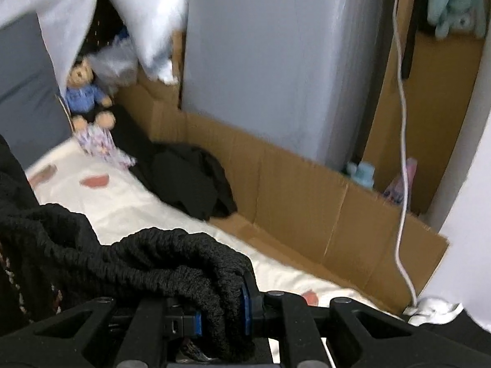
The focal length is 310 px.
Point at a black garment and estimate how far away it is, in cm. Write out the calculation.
Location: (180, 173)
Endpoints: (154, 193), (181, 143)
Apparent span = sqrt((181 - 154)**2 + (193 - 143)**2) = 57 px
Actual span ~ 14.7 cm
Depth = focal length * actual span / apparent span = 310 * 14.7 / 57 = 79.9 cm
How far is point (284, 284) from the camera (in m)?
0.602
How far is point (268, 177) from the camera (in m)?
0.709
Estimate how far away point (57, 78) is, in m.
0.797
